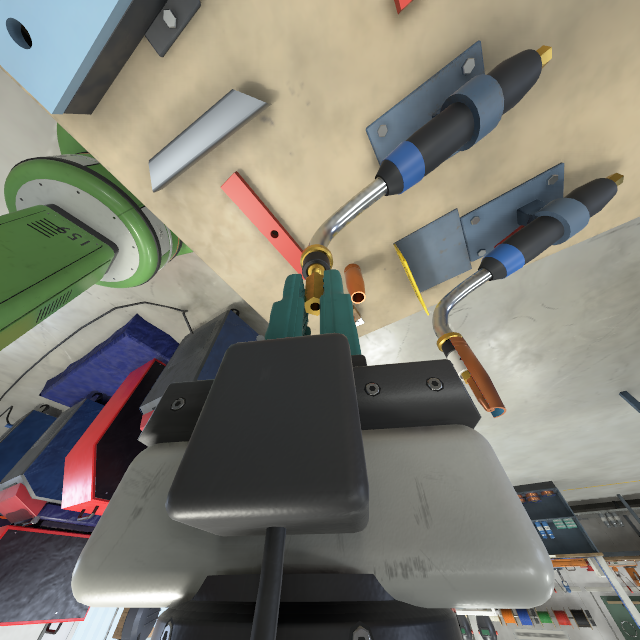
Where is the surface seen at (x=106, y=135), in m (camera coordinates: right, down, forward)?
(-0.248, -0.214, 0.267)

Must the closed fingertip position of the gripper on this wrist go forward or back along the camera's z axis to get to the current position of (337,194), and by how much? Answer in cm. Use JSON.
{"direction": "forward", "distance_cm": 15.0}

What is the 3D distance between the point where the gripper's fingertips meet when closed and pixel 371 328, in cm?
32.7

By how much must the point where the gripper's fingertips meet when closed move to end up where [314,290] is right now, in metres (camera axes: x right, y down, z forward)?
(0.000, 0.002, -0.013)

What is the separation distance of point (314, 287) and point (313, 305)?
0.012 meters

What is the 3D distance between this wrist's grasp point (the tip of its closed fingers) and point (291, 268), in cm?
23.3

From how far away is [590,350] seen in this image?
1780mm

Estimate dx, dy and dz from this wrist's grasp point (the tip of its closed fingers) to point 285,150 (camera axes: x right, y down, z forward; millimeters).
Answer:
(-38, -183, 119)

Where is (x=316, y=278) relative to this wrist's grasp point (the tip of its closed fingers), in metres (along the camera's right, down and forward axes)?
(0.001, -0.007, -0.001)

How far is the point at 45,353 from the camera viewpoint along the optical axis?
5.904 ft

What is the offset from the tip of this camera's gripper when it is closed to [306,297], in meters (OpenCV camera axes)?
(-0.005, 0.007, -0.013)

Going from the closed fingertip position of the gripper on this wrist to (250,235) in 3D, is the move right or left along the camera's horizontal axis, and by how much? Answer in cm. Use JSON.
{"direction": "left", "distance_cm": 10.0}

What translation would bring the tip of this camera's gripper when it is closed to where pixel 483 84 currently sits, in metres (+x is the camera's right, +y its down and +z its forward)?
(0.140, -0.176, 0.035)

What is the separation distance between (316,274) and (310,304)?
0.029 metres

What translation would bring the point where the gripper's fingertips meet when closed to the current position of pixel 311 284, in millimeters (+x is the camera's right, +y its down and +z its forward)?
(-3, -3, -6)

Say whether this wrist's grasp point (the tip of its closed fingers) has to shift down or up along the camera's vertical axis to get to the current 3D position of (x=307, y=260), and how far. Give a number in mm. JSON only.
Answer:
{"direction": "up", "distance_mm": 24}

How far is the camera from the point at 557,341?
1716 millimetres

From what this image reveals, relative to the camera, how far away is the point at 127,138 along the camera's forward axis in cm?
26.9

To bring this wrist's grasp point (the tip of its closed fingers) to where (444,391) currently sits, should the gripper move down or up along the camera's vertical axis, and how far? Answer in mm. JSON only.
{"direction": "down", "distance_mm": 41}
